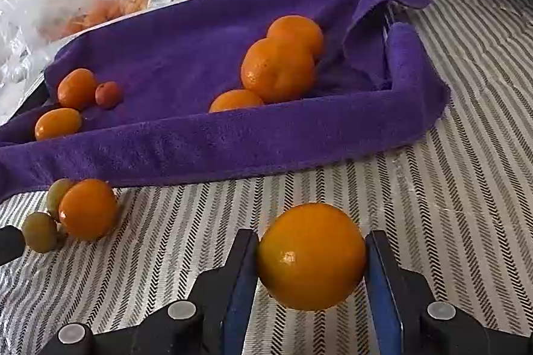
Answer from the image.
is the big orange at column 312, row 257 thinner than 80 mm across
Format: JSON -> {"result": true}
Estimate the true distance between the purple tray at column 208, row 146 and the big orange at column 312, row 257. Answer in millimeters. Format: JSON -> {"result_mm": 104}
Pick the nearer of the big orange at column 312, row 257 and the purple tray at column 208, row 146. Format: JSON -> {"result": "big orange"}
